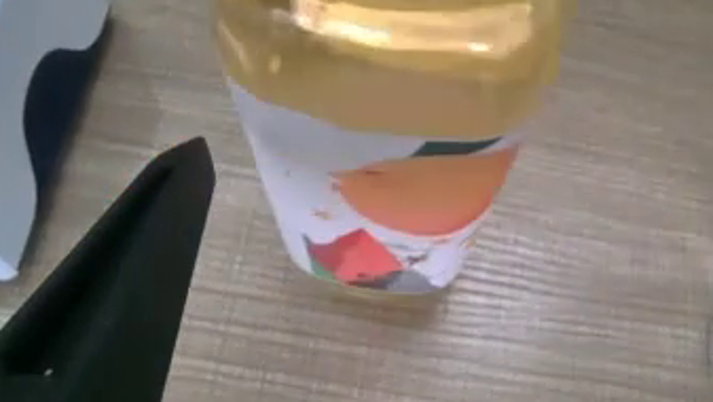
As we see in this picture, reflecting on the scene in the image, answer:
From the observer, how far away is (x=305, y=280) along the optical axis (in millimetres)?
236

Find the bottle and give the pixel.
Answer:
[398,47]

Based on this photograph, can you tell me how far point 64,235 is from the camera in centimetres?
24.3

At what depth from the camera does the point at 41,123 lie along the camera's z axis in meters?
0.234

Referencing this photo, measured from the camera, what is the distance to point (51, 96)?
239 mm

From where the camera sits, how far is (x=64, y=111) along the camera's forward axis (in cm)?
24.8
